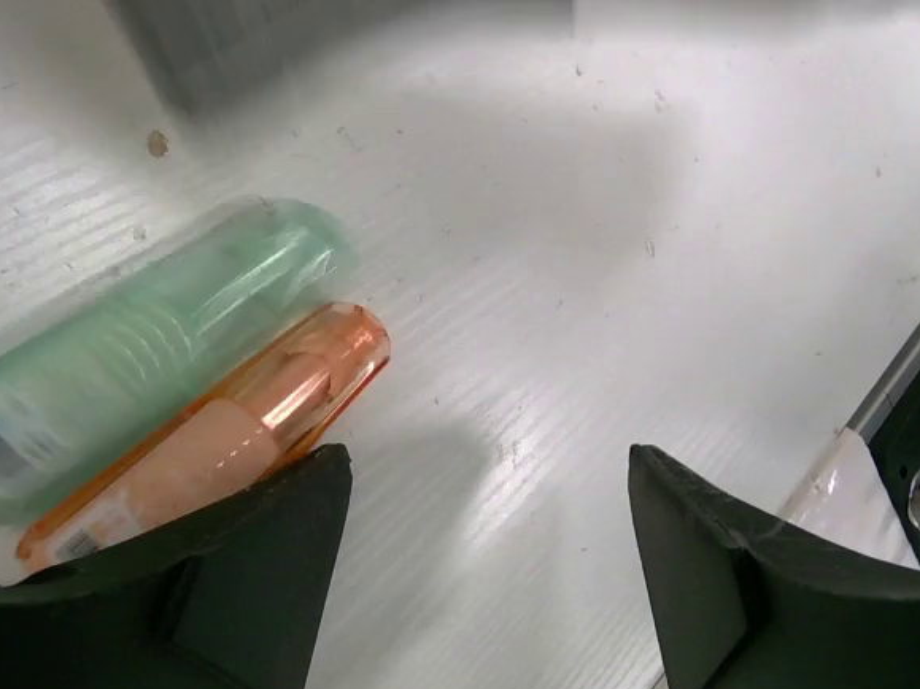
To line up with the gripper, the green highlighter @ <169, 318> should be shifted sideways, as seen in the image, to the right.
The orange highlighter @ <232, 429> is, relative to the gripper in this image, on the left.
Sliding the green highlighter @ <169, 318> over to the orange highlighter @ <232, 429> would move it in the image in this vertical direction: down.
